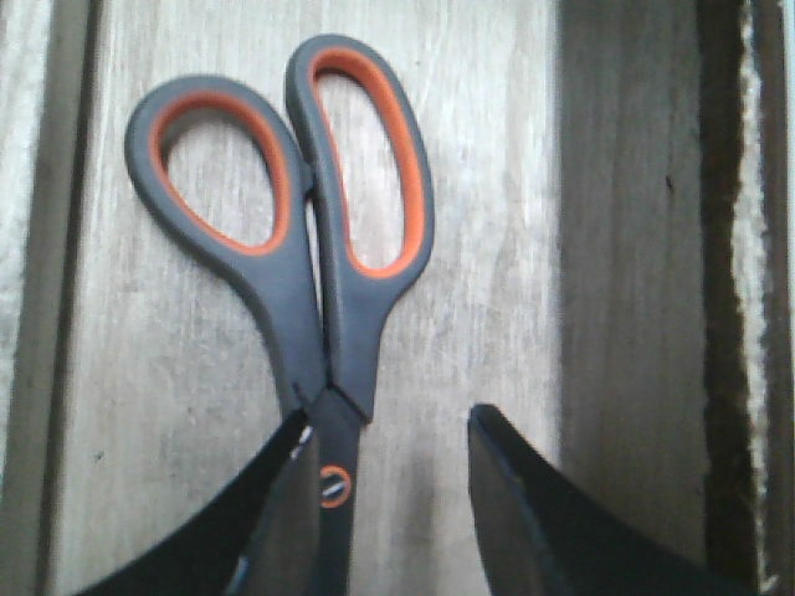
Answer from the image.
lateral offset of the scissors near (324, 363) from the gripper fingers? Report lengths in millimeters. Don't use digits. Left twenty-one millimetres
how much further does the gripper need to advance to be level with the scissors near (324, 363)
Report lengths in millimeters. Don't use digits. Forty-seven millimetres
